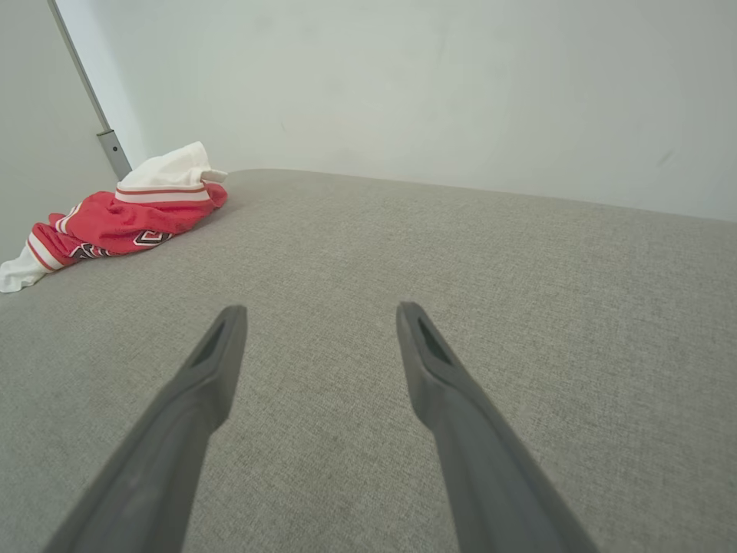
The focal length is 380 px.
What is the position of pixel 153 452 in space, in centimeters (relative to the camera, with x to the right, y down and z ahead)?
(-3.7, 3.0, 6.0)

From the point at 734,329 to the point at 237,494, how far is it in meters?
0.262

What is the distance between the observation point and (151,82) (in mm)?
878

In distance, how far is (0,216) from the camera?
0.785m

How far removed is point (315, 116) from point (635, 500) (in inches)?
27.00

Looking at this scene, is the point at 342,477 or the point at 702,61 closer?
the point at 342,477

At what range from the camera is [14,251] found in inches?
32.26

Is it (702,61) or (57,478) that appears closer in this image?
(57,478)

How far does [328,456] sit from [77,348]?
0.736 ft

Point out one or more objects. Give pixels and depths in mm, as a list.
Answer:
- garment [112, 222]: 361 mm

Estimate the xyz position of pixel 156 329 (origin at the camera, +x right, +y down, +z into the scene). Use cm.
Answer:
(-15.4, 3.8, 26.0)

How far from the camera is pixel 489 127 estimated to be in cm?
54.2

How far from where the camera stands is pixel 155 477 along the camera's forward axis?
0.057 meters

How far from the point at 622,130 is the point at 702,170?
0.313 feet

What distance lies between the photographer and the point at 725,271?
0.796 feet

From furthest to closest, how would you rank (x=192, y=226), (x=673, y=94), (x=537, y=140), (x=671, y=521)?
(x=537, y=140) → (x=673, y=94) → (x=192, y=226) → (x=671, y=521)

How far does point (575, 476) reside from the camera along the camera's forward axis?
149 mm

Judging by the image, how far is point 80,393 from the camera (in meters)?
0.228
